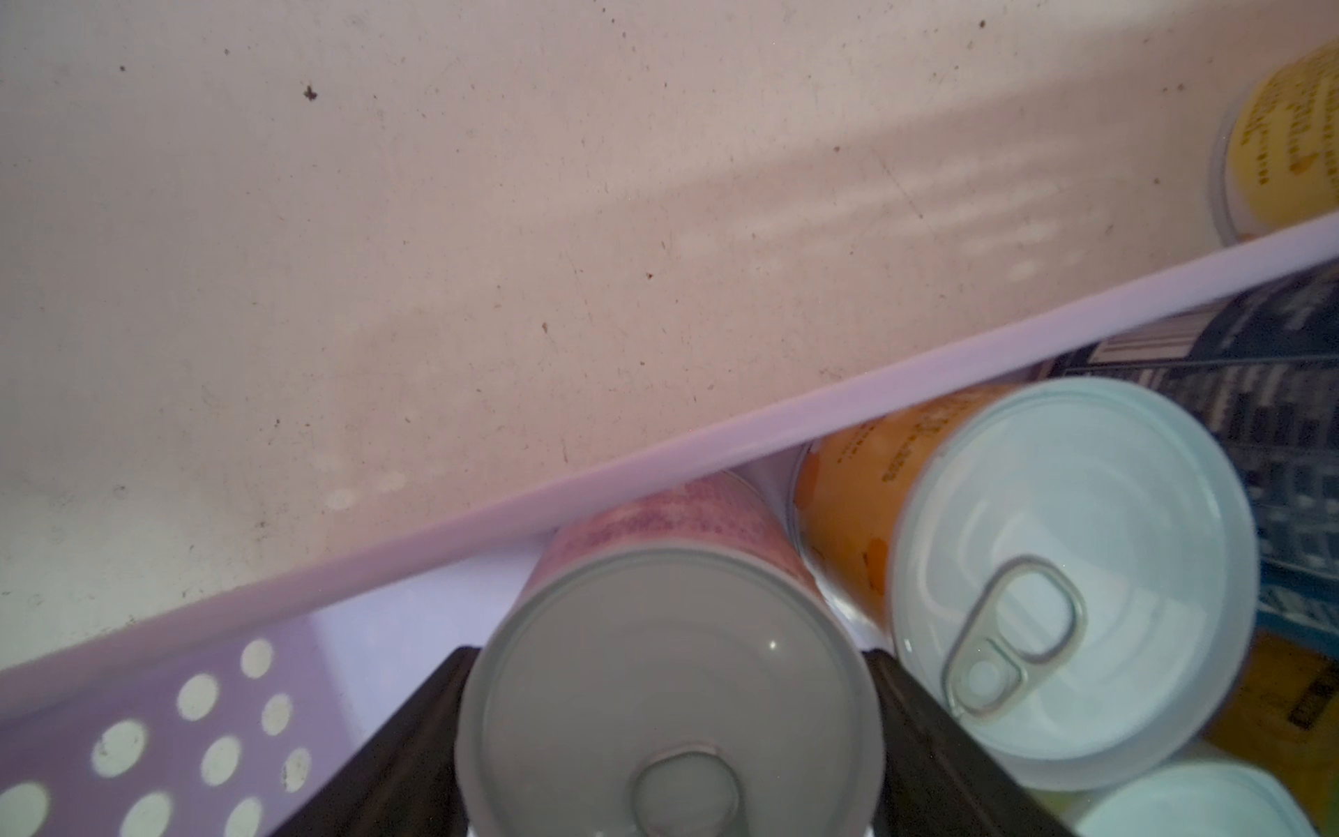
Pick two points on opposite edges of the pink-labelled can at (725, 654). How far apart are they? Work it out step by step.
Real size ≈ 5.6 cm
Endpoints: (480, 654), (859, 654)
Size in the image = 859 - 480 = 379 px
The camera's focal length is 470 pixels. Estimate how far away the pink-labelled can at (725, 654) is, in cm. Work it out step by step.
Depth = focal length × real size / size in the image = 470 × 5.6 / 379 = 6.9 cm
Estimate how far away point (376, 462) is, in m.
0.144
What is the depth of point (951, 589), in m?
0.092
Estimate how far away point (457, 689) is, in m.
0.081
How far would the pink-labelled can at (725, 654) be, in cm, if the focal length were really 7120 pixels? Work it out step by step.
Depth = focal length × real size / size in the image = 7120 × 5.6 / 379 = 105.2 cm
